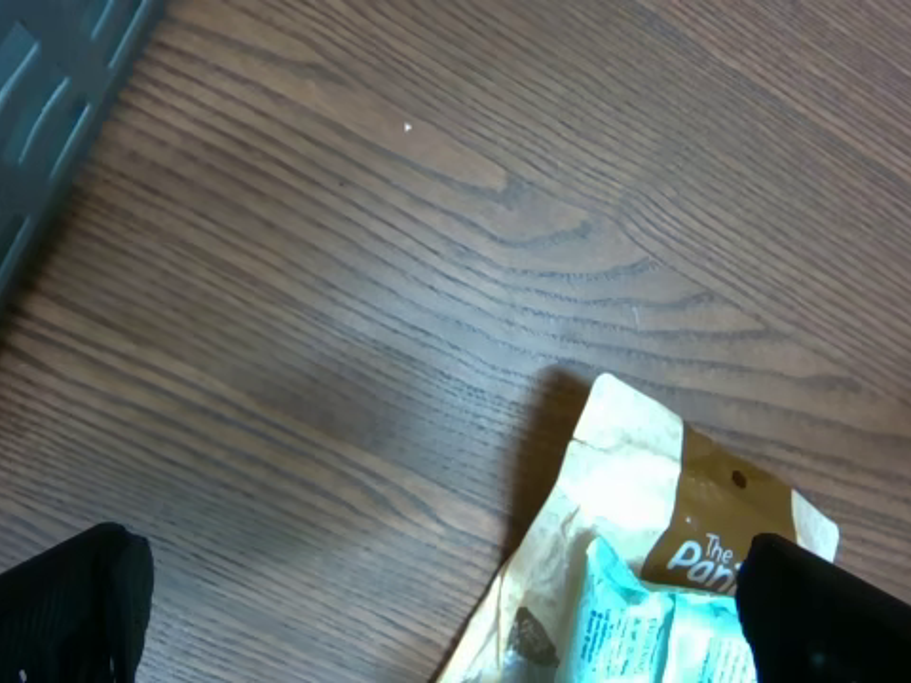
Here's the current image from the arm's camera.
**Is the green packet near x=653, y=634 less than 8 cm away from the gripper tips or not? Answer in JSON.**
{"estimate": false}

